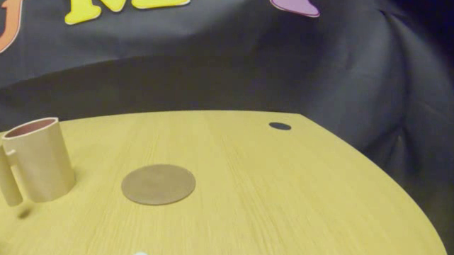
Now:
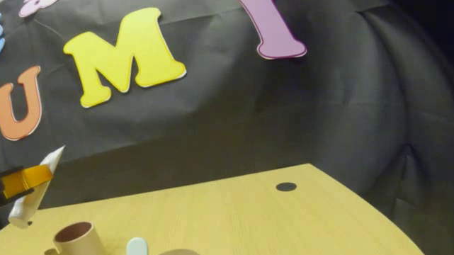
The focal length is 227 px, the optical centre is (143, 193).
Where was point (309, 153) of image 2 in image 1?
[301, 105]
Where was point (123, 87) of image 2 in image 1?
[116, 7]
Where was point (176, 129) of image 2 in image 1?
[166, 51]
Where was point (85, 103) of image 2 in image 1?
[69, 20]
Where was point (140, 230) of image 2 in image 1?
[113, 148]
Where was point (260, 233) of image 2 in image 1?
[260, 160]
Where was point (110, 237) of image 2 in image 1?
[77, 153]
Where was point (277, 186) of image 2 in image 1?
[271, 124]
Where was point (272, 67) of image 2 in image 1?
[280, 18]
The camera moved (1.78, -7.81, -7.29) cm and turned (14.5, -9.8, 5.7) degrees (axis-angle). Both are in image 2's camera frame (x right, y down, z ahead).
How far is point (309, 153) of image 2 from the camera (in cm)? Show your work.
In image 1: (301, 105)
Lens distortion: too large to triangulate
Depth ≈ 50.4 cm
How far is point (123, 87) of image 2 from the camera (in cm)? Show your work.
In image 1: (116, 7)
Lens distortion: too large to triangulate
Depth ≈ 60.0 cm
